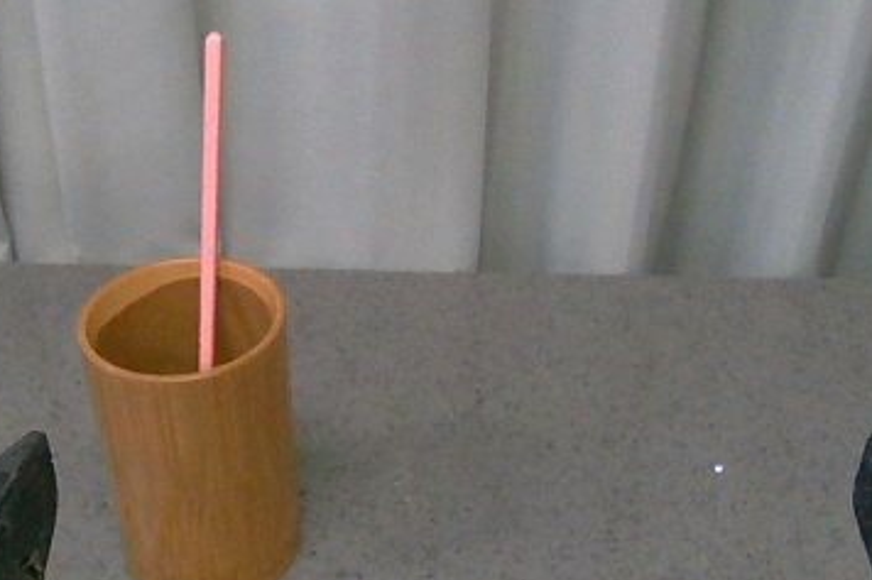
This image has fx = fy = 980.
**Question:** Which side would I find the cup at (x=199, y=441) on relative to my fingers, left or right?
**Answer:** Left.

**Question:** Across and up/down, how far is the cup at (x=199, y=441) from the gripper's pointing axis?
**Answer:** Left 0.067 m, then down 0.180 m.

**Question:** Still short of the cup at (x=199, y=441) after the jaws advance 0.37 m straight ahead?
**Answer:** No.

